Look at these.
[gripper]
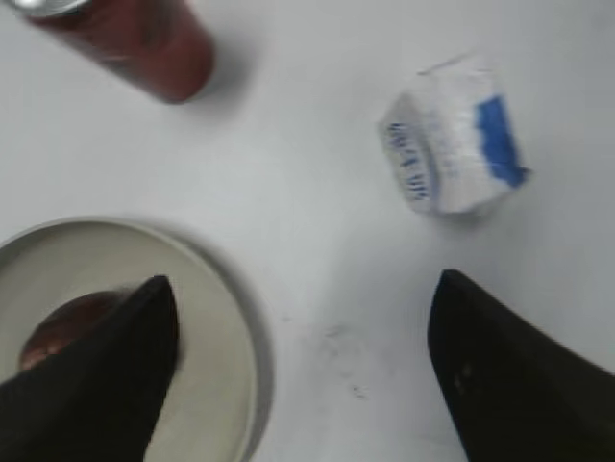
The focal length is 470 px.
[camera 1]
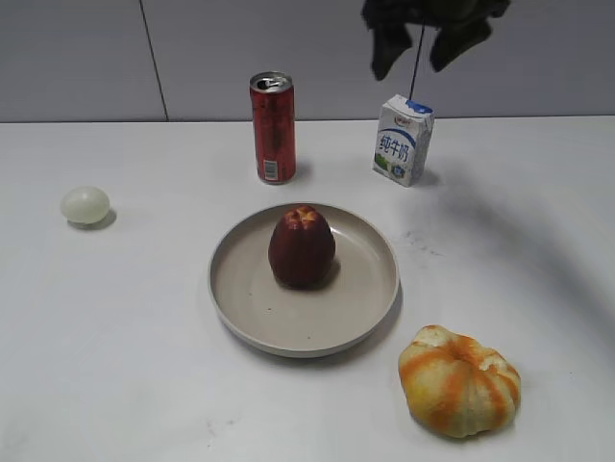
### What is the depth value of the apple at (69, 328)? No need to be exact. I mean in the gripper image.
27 centimetres

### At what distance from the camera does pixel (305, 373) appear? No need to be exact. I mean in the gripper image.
31 centimetres

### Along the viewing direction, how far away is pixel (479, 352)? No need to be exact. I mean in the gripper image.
9 centimetres

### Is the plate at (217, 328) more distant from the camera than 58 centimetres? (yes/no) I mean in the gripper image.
No

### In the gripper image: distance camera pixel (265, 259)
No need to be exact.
31 centimetres

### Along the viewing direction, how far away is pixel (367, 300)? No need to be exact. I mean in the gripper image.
30 centimetres

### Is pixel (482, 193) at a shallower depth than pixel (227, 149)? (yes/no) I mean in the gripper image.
Yes

